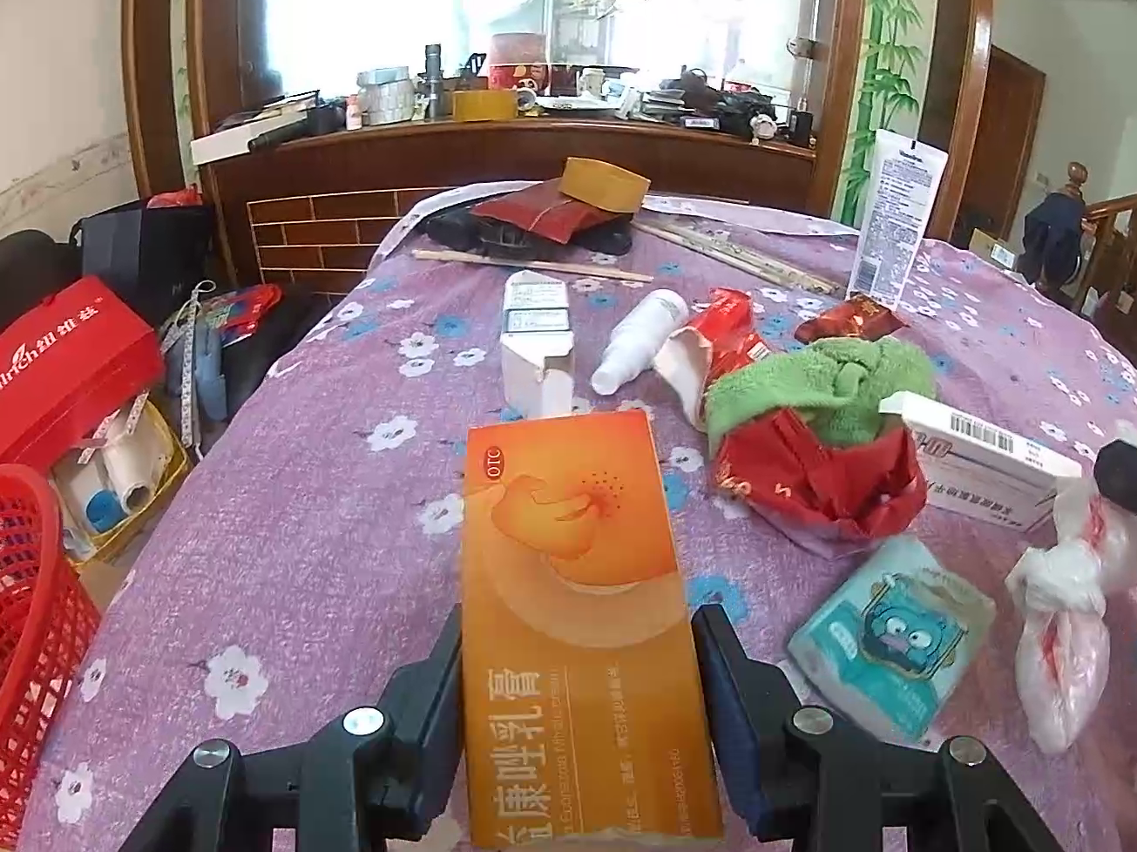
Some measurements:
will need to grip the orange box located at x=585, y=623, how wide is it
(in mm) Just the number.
45
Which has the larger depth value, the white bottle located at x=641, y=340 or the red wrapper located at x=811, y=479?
white bottle
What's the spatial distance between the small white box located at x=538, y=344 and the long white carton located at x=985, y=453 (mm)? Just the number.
211
